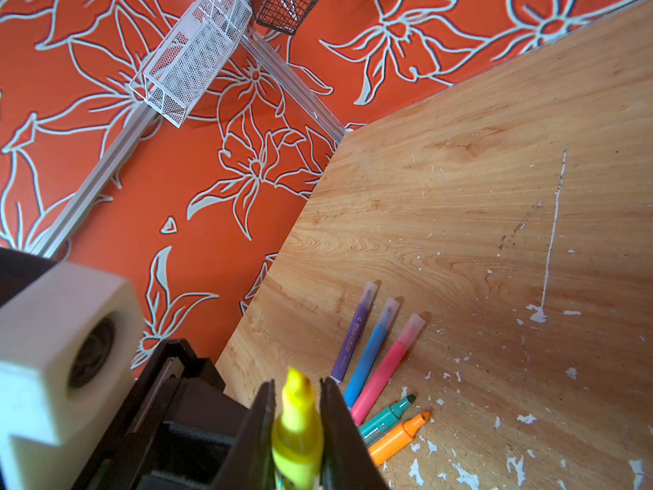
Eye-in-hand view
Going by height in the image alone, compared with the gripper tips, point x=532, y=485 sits lower.
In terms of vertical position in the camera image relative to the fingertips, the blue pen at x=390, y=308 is further up.
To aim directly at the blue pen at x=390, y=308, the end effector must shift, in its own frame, down.
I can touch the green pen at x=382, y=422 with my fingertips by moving 9cm right, 19cm down and 10cm forward.
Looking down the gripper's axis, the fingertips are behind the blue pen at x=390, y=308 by 20cm.
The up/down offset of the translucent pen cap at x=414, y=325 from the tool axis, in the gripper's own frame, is 13cm down.
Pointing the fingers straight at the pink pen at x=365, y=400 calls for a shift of 8cm right and 20cm down.
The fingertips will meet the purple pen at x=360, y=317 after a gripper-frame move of 9cm right, 17cm down and 22cm forward.
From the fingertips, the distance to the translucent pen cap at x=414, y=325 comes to 25cm.
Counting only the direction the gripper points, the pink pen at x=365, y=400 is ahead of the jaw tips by 13cm.
